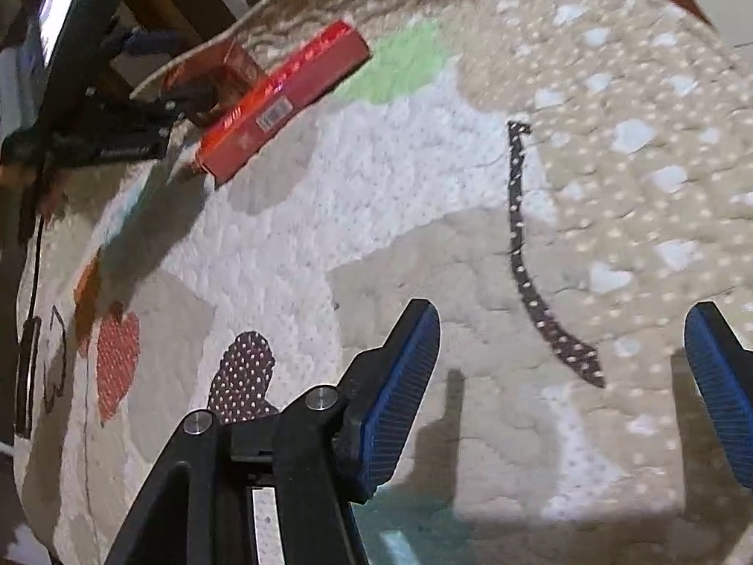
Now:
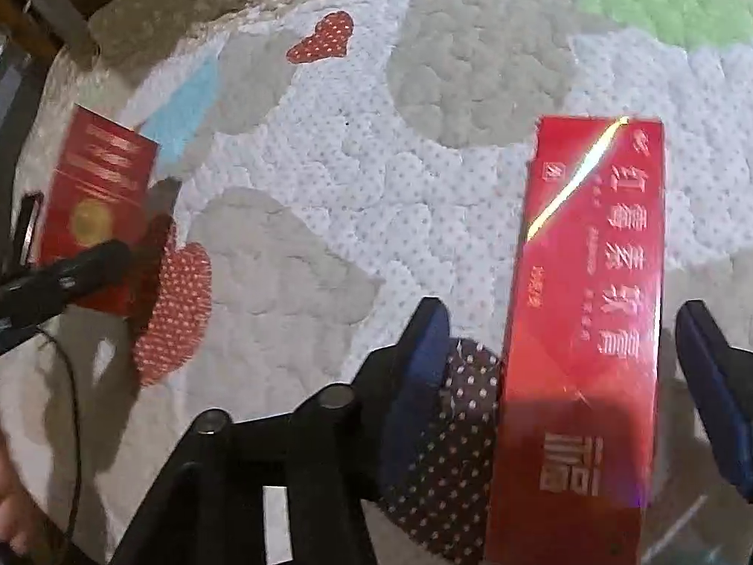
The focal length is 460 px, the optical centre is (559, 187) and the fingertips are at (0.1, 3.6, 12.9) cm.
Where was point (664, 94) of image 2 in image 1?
[365, 141]
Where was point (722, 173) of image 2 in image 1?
[392, 186]
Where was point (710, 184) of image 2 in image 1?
[382, 197]
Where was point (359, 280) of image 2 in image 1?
[206, 309]
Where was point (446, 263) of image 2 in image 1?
[243, 287]
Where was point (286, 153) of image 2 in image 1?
[176, 241]
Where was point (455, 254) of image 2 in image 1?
[248, 279]
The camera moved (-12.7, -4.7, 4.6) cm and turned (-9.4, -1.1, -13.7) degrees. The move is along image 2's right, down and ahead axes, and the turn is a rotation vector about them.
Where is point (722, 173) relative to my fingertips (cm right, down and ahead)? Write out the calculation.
In image 1: (392, 186)
Lens distortion: small
Without the rotation = (392, 186) rotated by (9.4, 1.1, 13.7) degrees = (413, 71)
Parallax in x = 413 - 722 = -309 px
Pixels from centre = 413 - 559 = -146 px
Depth = (focal length * move right - pixels from centre * move ahead) / parallax = (460 * (-12.7) - (-146) * 4.6) / (-309) = (-5842 - (-671.6)) / (-309) = -5170.4 / (-309) = 16.7 cm
Right of the camera: about 6.2 cm
Down from the camera: about -0.5 cm
Offset = (right, down, depth) - fingertips = (6.2, -0.5, 16.7) - (0.1, 3.6, 12.9) = (6.1, -4.1, 3.8) cm
If I closed now, would that point be between the fingertips? no
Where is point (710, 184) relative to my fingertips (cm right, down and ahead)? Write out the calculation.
In image 1: (382, 197)
Lens distortion: small
Without the rotation = (382, 197) rotated by (9.4, 1.1, 13.7) degrees = (401, 80)
Parallax in x = 401 - 710 = -309 px
Pixels from centre = 401 - 559 = -158 px
Depth = (focal length * move right - pixels from centre * move ahead) / parallax = (460 * (-12.7) - (-158) * 4.6) / (-309) = (-5842 - (-726.8)) / (-309) = -5115.2 / (-309) = 16.6 cm
Right of the camera: about 5.7 cm
Down from the camera: about -0.1 cm
Offset = (right, down, depth) - fingertips = (5.7, -0.1, 16.6) - (0.1, 3.6, 12.9) = (5.6, -3.7, 3.7) cm
If I closed now, would that point be between the fingertips? no
